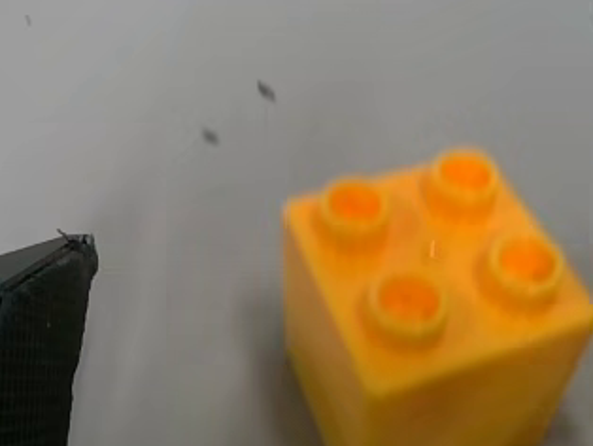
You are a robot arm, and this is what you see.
Operator: Please identify which of the cube near <437, 318> and the surface at <176, 346> is nearest the camera.
Robot: the cube near <437, 318>
Operator: Does the gap between the lens and the surface at <138, 439> exceed 6 centimetres? Yes or no?
Robot: yes
Operator: the depth at the surface at <291, 388>?
Robot: ~12.0 centimetres
Operator: In three-dimensional space, how far apart are the surface at <510, 316> and the cube near <437, 318>?
Robot: ~1.1 centimetres
Operator: How distant is the surface at <291, 388> from the surface at <153, 337>?
Robot: ~2.6 centimetres
